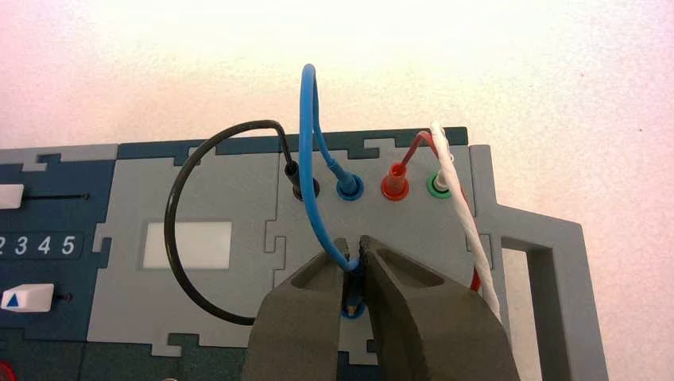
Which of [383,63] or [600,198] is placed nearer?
[600,198]

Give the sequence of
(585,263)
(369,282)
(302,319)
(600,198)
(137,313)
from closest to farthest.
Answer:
(302,319), (369,282), (585,263), (137,313), (600,198)

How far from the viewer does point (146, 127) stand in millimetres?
302

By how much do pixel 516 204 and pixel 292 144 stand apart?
0.565 ft

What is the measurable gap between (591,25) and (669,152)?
116 millimetres

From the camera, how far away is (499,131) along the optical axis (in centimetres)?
26.1

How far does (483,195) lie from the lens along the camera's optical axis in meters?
0.165

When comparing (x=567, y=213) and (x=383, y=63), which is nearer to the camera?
(x=567, y=213)

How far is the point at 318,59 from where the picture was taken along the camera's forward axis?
11.65 inches

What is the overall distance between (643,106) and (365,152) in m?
0.234

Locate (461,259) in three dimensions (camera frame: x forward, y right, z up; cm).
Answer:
(15.9, 6.1, -3.2)

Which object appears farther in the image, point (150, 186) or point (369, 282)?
point (150, 186)

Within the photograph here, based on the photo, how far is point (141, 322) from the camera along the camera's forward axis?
0.172 metres

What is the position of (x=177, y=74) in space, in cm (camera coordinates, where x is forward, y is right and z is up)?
(31.1, -14.2, 10.9)

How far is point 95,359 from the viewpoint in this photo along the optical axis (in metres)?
0.170

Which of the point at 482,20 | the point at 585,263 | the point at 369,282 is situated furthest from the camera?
the point at 482,20

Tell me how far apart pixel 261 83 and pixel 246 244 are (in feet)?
0.571

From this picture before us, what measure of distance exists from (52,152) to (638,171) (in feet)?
1.289

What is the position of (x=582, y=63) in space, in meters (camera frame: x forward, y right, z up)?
(0.266, 0.200, 0.103)

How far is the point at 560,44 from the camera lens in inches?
10.72

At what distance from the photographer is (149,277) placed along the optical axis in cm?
17.7

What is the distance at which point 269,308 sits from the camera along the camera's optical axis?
7.7 cm

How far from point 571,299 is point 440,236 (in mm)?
62
